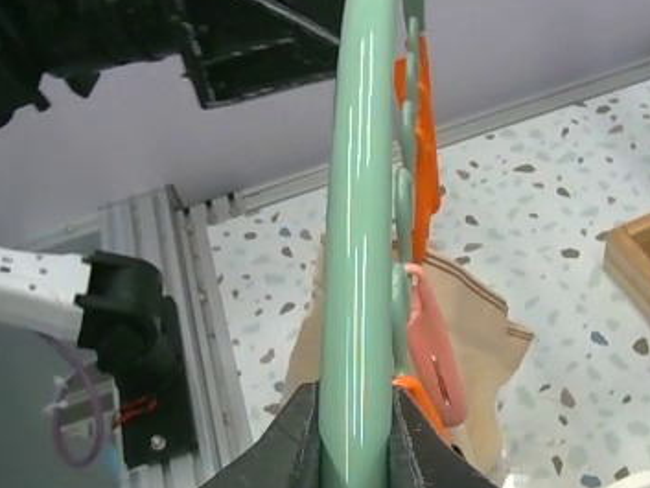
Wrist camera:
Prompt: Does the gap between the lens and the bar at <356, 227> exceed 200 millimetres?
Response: nope

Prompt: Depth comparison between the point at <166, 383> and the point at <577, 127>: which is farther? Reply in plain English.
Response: Of the point at <166, 383> and the point at <577, 127>, the more distant from the viewpoint is the point at <577, 127>.

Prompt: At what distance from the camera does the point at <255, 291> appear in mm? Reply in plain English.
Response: The camera sees the point at <255, 291> at a depth of 793 millimetres.

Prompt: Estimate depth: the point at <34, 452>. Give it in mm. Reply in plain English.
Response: From where the picture was taken, the point at <34, 452> is about 704 millimetres away.

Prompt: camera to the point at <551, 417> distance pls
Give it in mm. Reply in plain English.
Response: The photo places the point at <551, 417> at a depth of 614 millimetres.

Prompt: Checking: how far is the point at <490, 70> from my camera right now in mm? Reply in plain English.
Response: The distance from the camera to the point at <490, 70> is 946 millimetres.

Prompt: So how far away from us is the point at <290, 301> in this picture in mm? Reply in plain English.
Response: The camera's distance to the point at <290, 301> comes out to 773 millimetres.

